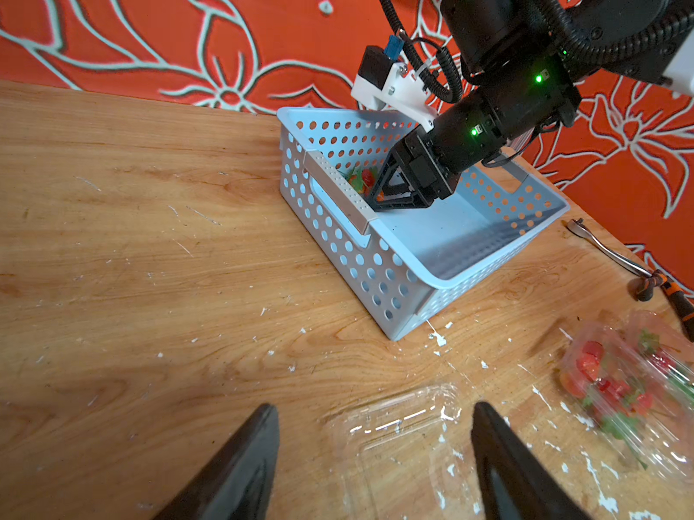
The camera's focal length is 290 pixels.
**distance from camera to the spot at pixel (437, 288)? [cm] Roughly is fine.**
about 17 centimetres

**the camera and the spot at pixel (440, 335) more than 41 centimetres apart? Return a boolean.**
false

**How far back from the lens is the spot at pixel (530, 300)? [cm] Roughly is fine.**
about 33 centimetres

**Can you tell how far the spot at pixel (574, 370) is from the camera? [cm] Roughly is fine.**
about 23 centimetres

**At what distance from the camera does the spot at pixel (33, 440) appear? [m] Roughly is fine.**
about 0.15 metres

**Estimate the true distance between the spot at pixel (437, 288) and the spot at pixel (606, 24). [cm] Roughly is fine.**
about 20 centimetres

